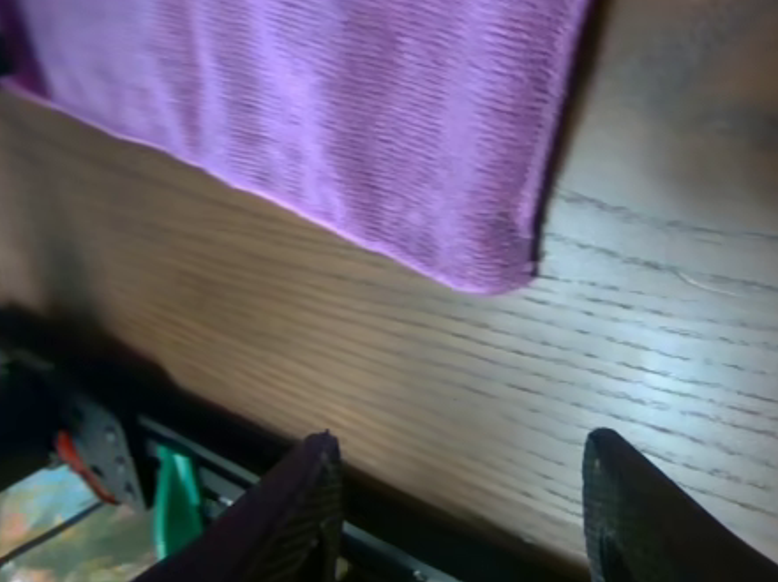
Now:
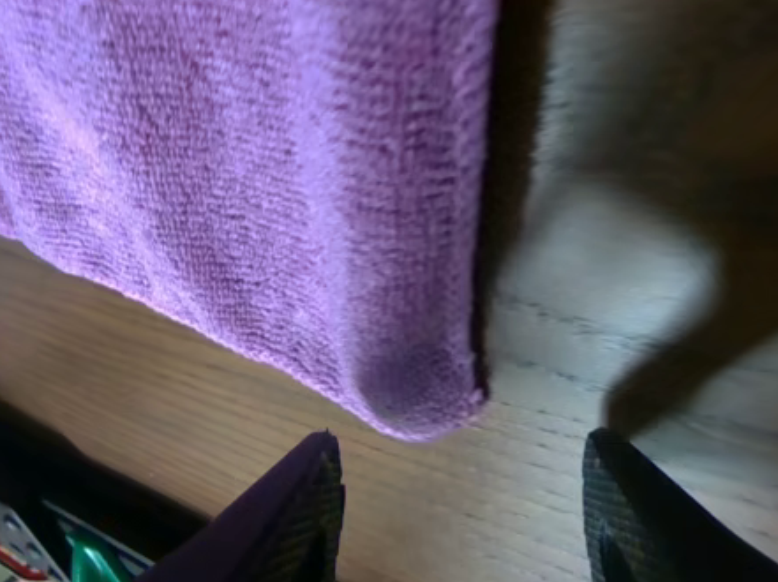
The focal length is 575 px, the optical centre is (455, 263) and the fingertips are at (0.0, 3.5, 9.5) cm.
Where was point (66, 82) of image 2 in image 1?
[301, 44]
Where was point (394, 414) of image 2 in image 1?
[471, 270]
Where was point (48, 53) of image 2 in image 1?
[292, 28]
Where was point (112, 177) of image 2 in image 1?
[312, 105]
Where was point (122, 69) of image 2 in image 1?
[347, 37]
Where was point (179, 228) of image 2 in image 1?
[348, 144]
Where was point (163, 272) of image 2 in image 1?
[325, 176]
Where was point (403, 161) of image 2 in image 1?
[522, 84]
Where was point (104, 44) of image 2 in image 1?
[342, 22]
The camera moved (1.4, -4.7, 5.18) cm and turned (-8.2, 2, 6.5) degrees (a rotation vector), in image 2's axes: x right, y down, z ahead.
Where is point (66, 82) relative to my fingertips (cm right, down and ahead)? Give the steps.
Same point in image 1: (301, 44)
Lens distortion: small
Without the rotation = (301, 44) rotated by (8.2, -2, -6.5) degrees = (237, -37)
Shift in x = 237 - 66 = 171 px
Pixels from centre = 237 - 455 = -218 px
Depth = (focal length × move right - pixels from centre × move ahead) / shift = (575 × 1.4 - (-218) × 5.18) / 171 = (805 - (-1129.24)) / 171 = 1934.24 / 171 = 11.3 cm
Right of the camera ≈ -7.8 cm
Down from the camera ≈ -3.6 cm
From the fingertips = (right, down, depth) - fingertips = (-7.8, -3.6, 11.3) - (0.0, 3.5, 9.5) = (-7.8, -7.1, 1.8) cm
Would closing now pinch that exact spot? no
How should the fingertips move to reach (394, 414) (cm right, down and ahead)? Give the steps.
Same point in image 1: (471, 270)
Lens distortion: small
Without the rotation = (471, 270) rotated by (8.2, -2, -6.5) degrees = (447, 187)
Shift in y = 187 - 414 = -227 px
Pixels from centre = 187 - 263 = -76 px
Depth = (focal length × move down - pixels from centre × move ahead) / shift = (575 × (-4.7) - (-76) × 5.18) / (-227) = (-2702.5 - (-393.68)) / (-227) = -2308.82 / (-227) = 10.2 cm
Right of the camera = (x - centre x) × depth / focal length = (394 - 455) × 10.2 / 575 = -1.1 cm
Down from the camera = (y - centre y) × depth / focal length = (414 - 263) × 10.2 / 575 = 2.7 cm
From the fingertips = (right, down, depth) - fingertips = (-1.1, 2.7, 10.2) - (0.0, 3.5, 9.5) = (-1.1, -0.8, 0.7) cm
Would closing now pinch that exact spot? maybe
